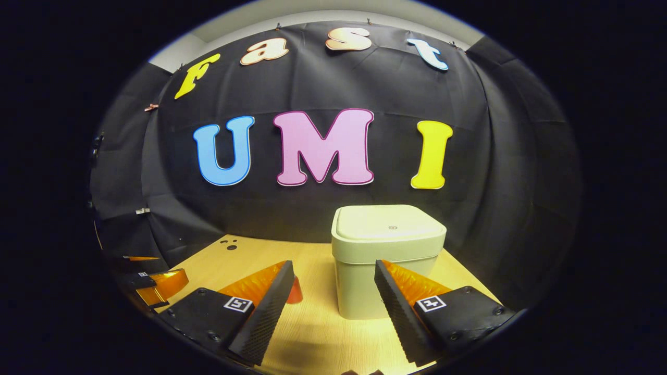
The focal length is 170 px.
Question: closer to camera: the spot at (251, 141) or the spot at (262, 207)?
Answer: the spot at (251, 141)

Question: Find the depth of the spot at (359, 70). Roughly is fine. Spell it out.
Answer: four hundred forty millimetres

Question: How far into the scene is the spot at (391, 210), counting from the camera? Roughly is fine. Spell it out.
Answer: three hundred sixty-two millimetres

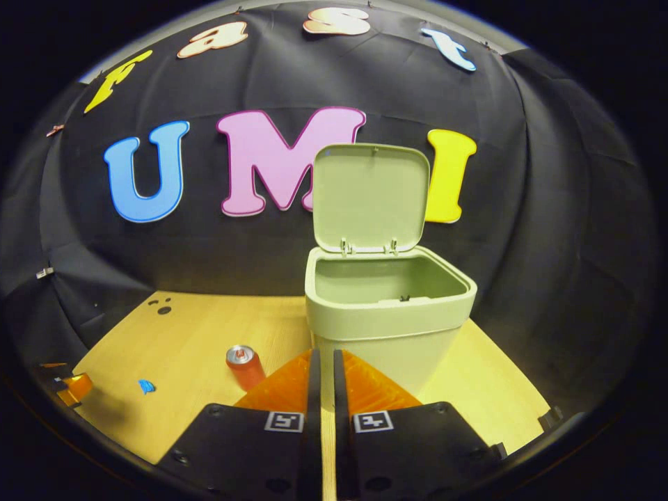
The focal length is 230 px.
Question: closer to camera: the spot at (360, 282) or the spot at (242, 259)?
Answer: the spot at (360, 282)

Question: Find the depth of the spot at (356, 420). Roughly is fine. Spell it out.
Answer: sixty millimetres

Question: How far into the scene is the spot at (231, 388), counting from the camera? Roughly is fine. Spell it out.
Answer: three hundred thirty-five millimetres

